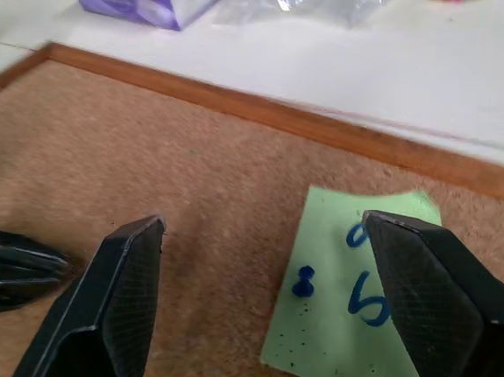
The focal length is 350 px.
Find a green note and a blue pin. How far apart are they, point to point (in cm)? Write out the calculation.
Green note: pixel (316, 341), depth ≈ 11.4 cm
Blue pin: pixel (302, 289), depth ≈ 12.5 cm
Offset across the image ≈ 1.5 cm
Depth offset = 12.5 − 11.4 = 1.1 cm
Straight-line distance = √(offset across the image² + depth offset²) = √(1.5² + 1.1²) = 1.9 cm
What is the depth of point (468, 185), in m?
0.147
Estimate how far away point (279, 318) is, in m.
0.121
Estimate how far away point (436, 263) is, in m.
0.069
